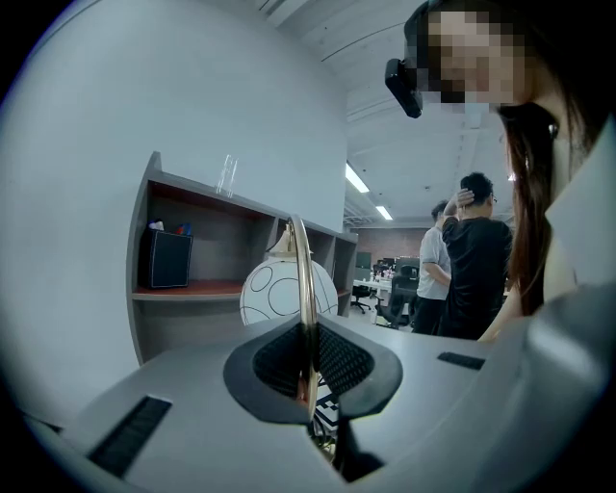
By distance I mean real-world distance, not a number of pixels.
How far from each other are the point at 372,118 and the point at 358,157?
81.9 centimetres

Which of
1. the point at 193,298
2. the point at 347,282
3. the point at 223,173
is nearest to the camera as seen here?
the point at 193,298

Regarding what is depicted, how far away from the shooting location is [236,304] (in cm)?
44.1

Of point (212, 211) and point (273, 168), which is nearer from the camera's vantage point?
point (212, 211)

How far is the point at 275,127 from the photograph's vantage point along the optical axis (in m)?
0.523

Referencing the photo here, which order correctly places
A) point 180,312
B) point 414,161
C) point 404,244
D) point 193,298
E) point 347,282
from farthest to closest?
point 404,244 → point 414,161 → point 347,282 → point 180,312 → point 193,298

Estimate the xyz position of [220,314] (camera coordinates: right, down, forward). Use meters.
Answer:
(-0.270, 0.226, 0.400)

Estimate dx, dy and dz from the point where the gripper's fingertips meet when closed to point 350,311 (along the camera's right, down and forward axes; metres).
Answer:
(0.955, 1.395, 2.750)

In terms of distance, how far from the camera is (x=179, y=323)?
30.2 cm

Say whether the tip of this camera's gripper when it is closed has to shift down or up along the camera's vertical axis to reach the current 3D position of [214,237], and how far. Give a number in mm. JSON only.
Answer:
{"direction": "up", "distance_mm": 72}

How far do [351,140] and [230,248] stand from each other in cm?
230.7

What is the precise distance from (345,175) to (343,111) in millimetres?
680

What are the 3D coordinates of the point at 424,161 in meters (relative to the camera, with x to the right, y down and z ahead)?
(2.025, -1.402, 1.861)

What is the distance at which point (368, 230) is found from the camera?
15.954 ft

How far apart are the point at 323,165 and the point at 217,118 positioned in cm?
58.9

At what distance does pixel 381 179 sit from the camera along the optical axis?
2.735 m

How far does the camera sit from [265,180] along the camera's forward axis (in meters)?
0.511

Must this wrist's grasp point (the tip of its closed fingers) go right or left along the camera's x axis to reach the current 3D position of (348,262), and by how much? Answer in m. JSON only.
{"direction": "right", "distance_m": 0.239}

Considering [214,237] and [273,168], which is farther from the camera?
[273,168]

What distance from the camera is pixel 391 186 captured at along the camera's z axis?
2.895 metres

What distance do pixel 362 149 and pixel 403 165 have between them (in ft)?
2.810

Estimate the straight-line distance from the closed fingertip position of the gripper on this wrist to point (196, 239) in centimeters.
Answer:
39.4

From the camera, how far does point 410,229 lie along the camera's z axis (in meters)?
4.087

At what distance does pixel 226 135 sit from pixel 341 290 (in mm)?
857

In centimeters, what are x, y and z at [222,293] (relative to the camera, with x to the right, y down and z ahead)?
(-18.5, 11.1, 29.1)

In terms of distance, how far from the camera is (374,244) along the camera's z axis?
4662mm

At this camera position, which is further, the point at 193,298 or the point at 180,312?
the point at 180,312
